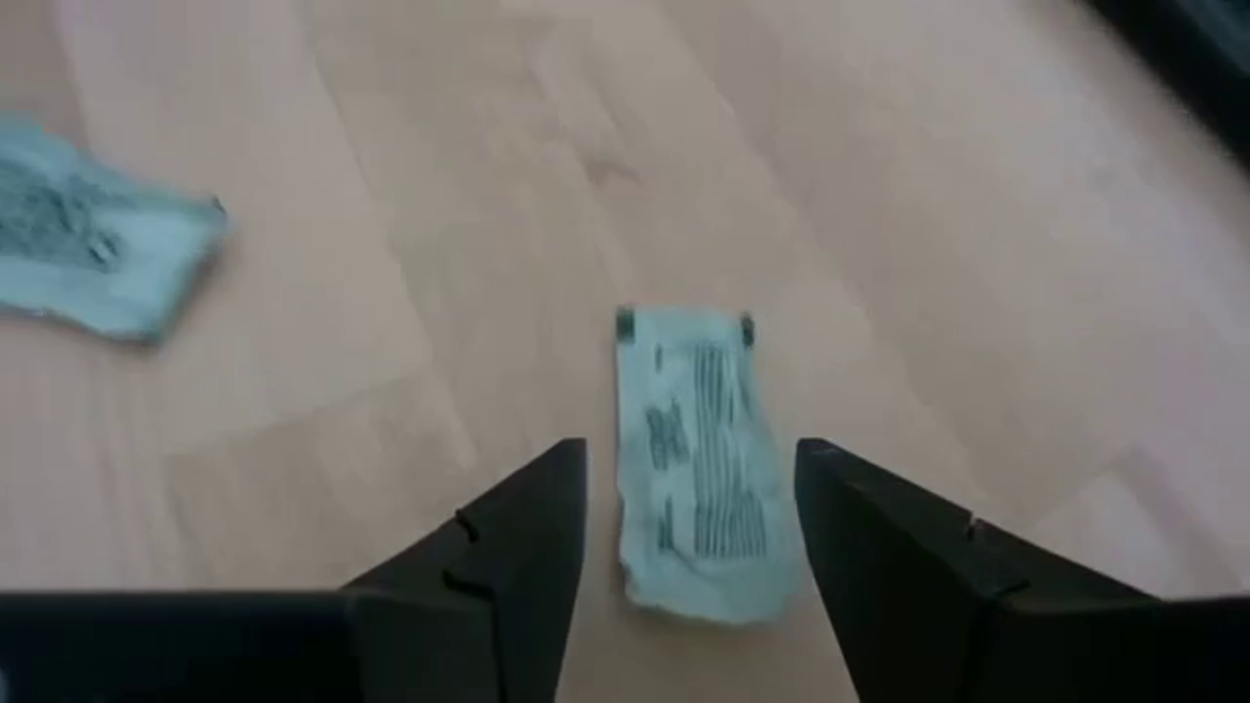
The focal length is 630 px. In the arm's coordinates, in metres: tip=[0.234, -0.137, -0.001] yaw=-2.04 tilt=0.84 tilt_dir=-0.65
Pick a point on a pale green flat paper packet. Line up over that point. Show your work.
Pale green flat paper packet: at (706, 465)
Where the gripper would land: (673, 480)
Gap right in the picture ≈ 0.006 m
Gap up in the picture ≈ 0.003 m
Picture right, in the arm's axes = (cos(yaw), sin(yaw)) = (cos(-2.04), sin(-2.04)) = (-0.452, -0.892)
Picture up, in the arm's axes = (-sin(yaw), cos(yaw)) = (0.892, -0.452)
Move = gap right · picture right + gap up · picture up = 0.006 · (-0.452, -0.892) + 0.003 · (0.892, -0.452) = (0.000, -0.007) m
Target = tip + move = (0.234, -0.137) + (0.000, -0.007) = (0.234, -0.144) m
Distance to move = √(0.000² + (-0.007)²) = 0.007 m
Lined up before moving (within 0.02 m)? 0.007 < 0.02, so yes
